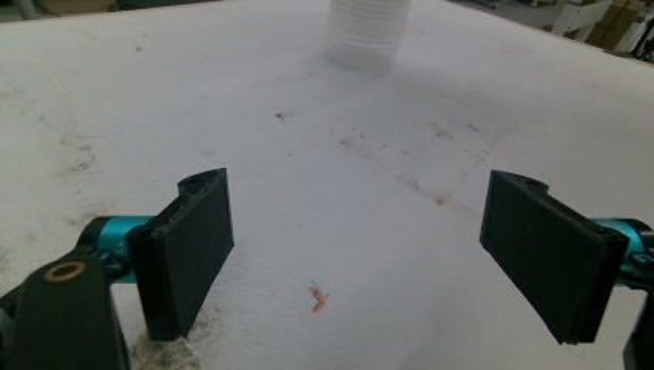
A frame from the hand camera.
what is the distance from camera to the surface at (389, 40) minus the distance to the surface at (352, 185) Roughly 10.4cm.
Measured from the camera, is the surface at (353, 336) farther than the surface at (105, 74)? Reply YES or NO. NO.
which one closer to camera, the surface at (424, 241) or the surface at (386, 353)? The surface at (386, 353).
What's the z-distance of the surface at (440, 267) from the camera? Roughly 15.4cm.
Straight-line distance, the surface at (424, 241) to the surface at (389, 40)? Roughly 20.1cm.
How far is it from the surface at (386, 353) over to the surface at (352, 185)? Roughly 9.2cm.
Give the 3D distance separating the surface at (440, 267) and the surface at (105, 74). Roughly 26.6cm.
